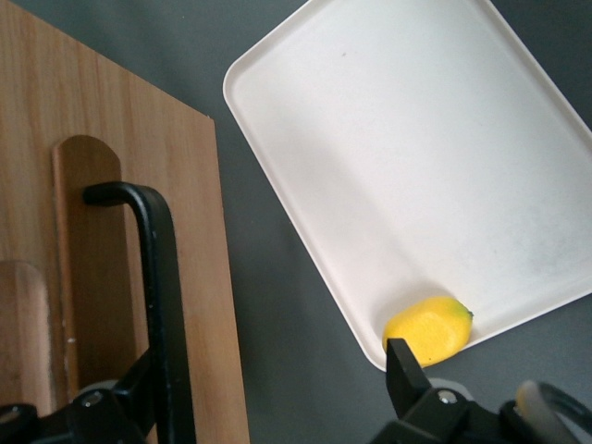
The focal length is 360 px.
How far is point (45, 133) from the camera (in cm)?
14.7
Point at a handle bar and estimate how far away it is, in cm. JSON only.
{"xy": [160, 296], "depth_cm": 12.1}
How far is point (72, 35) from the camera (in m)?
0.507
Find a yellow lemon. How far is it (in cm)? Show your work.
Position in the image: (427, 330)
Opposite edges: (414, 304), (442, 360)
Size in the image = sqrt((442 - 414)^2 + (360 - 304)^2) = 63 px
True size ≈ 5.1 cm
Depth = focal length * true size / size in the image = 360 * 5.1 / 63 = 29.1 cm
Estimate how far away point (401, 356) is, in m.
0.121
